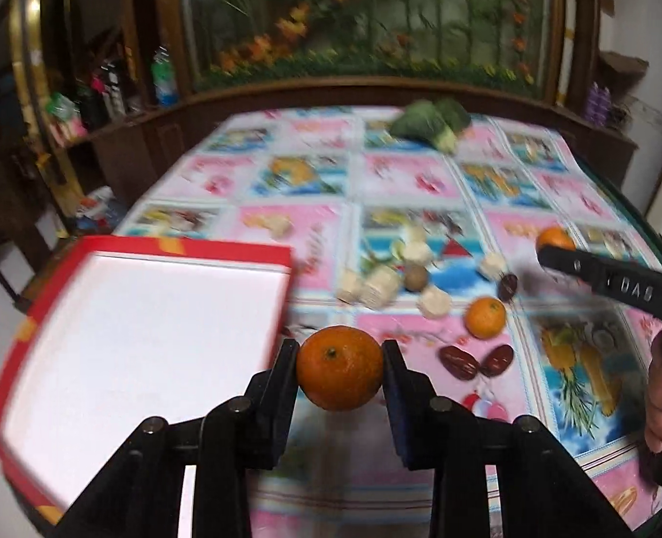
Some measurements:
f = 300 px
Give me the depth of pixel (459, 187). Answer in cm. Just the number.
31.9
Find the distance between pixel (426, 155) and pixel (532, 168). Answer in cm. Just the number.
17.0
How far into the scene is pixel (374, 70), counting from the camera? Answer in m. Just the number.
1.084
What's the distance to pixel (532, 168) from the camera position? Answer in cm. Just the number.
35.2
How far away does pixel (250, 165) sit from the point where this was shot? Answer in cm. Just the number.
39.7
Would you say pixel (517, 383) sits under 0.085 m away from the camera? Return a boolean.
False
